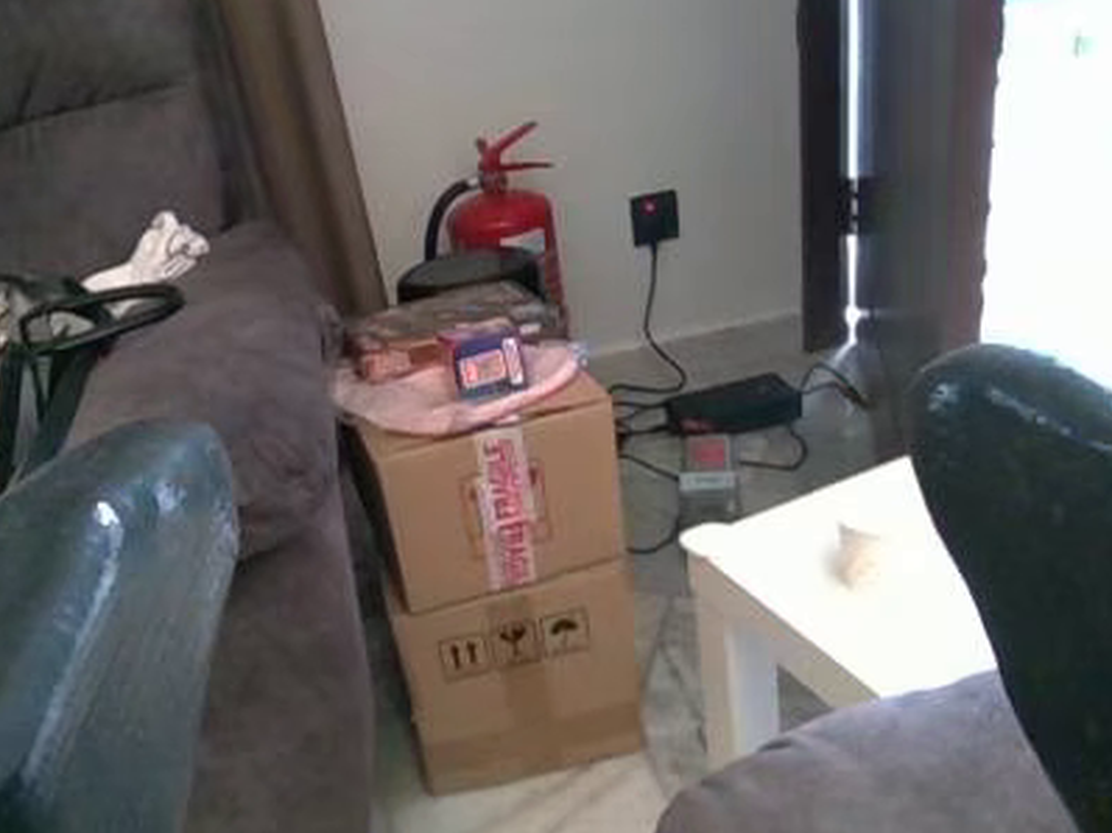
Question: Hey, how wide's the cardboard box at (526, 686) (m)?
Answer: Around 0.235 m.

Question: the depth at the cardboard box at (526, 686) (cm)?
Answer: Around 115.1 cm.

